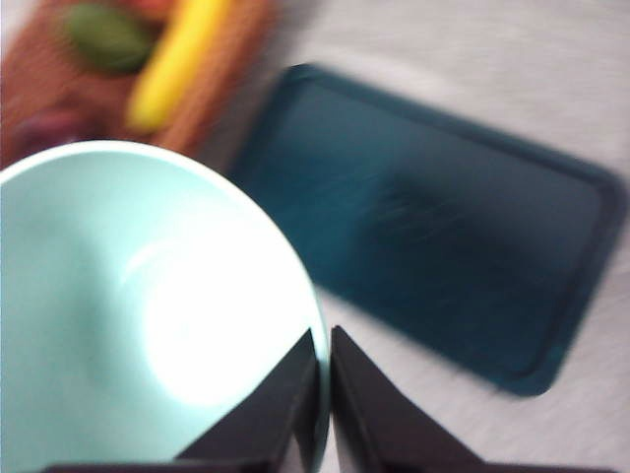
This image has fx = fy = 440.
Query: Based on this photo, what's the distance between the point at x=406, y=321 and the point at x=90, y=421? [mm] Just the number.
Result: 199
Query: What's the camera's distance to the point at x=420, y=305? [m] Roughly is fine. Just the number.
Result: 0.30
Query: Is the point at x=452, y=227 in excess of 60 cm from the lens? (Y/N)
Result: N.
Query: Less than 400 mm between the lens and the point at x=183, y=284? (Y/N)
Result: Y.
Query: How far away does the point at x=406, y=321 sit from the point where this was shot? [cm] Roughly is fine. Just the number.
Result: 30
